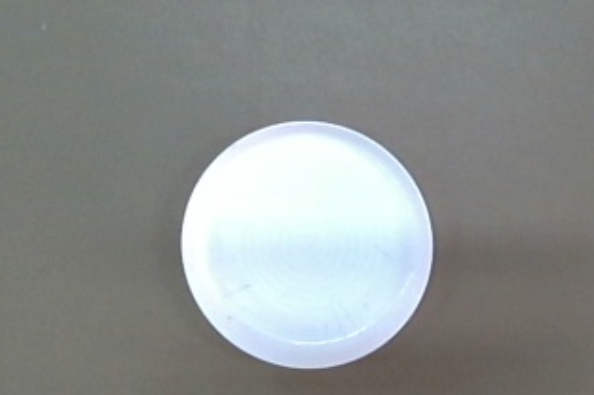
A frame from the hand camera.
The pink plate is roughly 18 cm across.
The z-distance from the camera to the pink plate is 55 cm.
